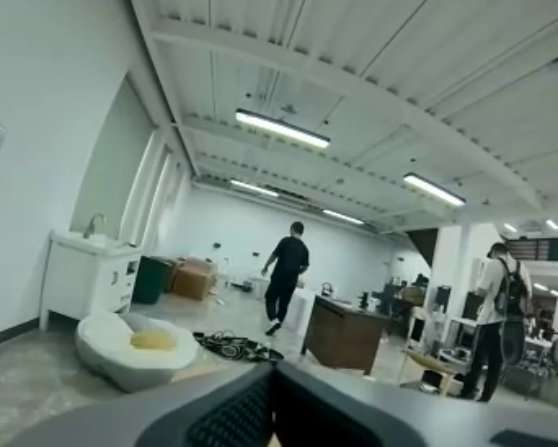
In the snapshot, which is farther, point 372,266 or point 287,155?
point 372,266

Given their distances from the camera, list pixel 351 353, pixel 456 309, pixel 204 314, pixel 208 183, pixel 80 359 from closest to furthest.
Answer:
pixel 80 359 < pixel 351 353 < pixel 204 314 < pixel 456 309 < pixel 208 183

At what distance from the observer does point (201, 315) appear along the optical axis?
3338mm

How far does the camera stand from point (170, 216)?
486.5 cm

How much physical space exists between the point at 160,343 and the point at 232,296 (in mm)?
3550

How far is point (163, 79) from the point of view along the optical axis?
252.9 centimetres

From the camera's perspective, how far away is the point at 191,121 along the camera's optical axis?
373.0 centimetres

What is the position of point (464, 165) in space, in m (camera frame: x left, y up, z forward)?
(-2.601, 0.854, 2.999)

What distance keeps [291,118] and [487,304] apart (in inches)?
125.53

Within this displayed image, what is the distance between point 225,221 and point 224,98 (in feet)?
8.529

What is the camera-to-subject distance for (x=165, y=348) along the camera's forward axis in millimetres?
1513

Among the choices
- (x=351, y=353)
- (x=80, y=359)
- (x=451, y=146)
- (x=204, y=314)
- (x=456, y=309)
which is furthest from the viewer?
(x=456, y=309)

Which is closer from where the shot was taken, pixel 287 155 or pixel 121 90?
pixel 121 90

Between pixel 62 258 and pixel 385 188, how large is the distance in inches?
186.90

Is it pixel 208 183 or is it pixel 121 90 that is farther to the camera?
pixel 208 183

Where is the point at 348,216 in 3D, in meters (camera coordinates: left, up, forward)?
(-1.488, 0.167, 5.199)

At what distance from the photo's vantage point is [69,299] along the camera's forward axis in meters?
1.496

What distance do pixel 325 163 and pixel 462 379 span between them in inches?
143.28

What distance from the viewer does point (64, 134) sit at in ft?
4.633

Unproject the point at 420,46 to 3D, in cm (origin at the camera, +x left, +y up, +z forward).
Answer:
(-113.0, 144.2, 162.0)

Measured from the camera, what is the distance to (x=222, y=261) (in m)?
5.005

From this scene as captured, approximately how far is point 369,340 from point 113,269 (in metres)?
2.434

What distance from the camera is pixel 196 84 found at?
9.427ft
